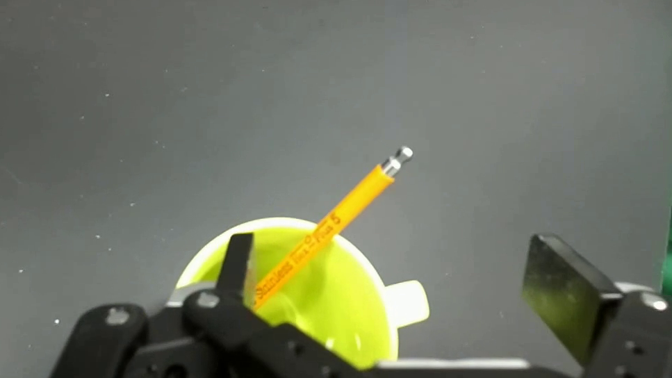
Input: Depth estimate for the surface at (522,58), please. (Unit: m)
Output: 0.437 m
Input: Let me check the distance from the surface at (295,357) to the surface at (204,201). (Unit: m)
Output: 0.212 m
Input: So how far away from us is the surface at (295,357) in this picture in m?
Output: 0.088 m
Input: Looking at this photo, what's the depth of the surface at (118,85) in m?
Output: 0.294 m
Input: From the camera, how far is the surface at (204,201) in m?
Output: 0.287 m
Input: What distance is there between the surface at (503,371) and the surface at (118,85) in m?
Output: 0.270 m
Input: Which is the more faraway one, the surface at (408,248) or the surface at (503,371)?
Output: The surface at (408,248)
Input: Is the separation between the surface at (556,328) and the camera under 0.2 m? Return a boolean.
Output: True
